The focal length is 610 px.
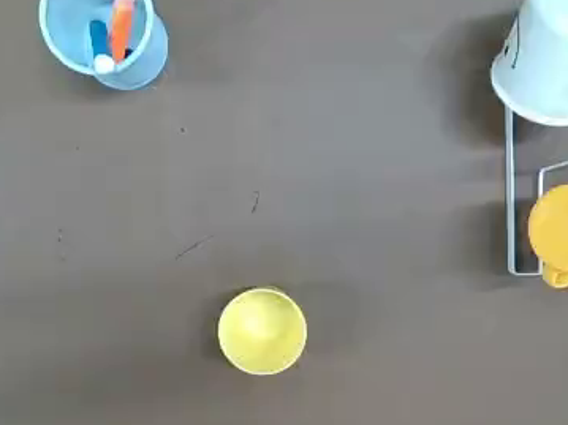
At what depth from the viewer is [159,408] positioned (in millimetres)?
609

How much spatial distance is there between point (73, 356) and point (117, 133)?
0.23 meters

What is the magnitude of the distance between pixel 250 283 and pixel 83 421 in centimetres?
22.5

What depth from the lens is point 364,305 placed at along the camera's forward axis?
1.973 ft

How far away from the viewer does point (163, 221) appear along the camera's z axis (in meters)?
0.60

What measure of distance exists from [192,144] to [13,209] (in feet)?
0.61

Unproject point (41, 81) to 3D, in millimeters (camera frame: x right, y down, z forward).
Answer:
(-229, -123, 592)

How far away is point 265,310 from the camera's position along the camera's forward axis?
0.58 m

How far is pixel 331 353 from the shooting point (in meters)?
0.60

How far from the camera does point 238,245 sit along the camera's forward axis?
0.60 m

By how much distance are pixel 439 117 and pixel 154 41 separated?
0.882 feet

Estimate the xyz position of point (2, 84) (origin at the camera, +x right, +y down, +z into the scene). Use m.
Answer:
(-0.267, -0.121, 0.592)

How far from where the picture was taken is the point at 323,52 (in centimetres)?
58.9

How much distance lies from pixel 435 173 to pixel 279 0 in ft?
0.71

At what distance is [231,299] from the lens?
0.60m

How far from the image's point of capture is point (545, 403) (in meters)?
0.60

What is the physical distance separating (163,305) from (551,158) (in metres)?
0.40

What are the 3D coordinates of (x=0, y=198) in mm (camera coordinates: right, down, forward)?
(-275, -13, 598)
